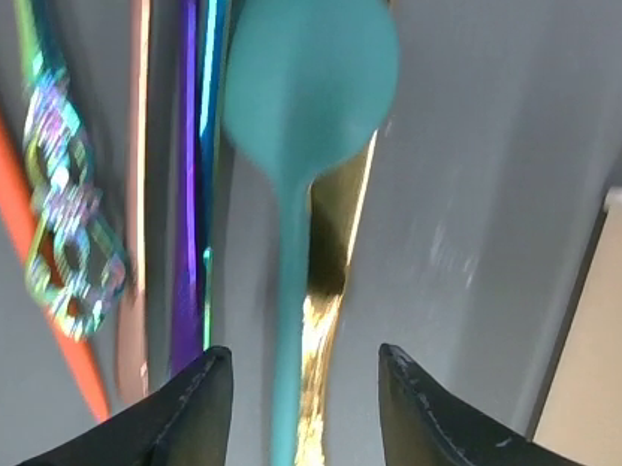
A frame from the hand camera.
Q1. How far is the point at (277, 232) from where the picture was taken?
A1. 156 mm

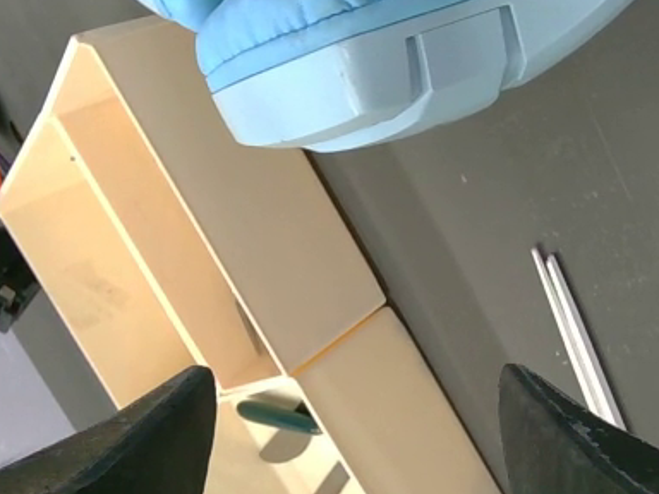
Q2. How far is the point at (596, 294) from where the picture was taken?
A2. 253 mm

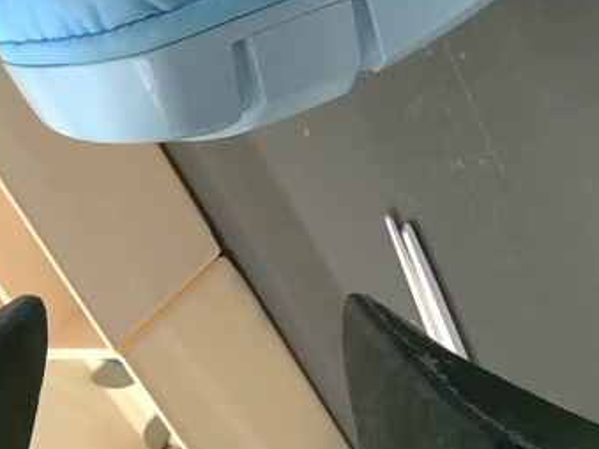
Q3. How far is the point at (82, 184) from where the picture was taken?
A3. 263 mm

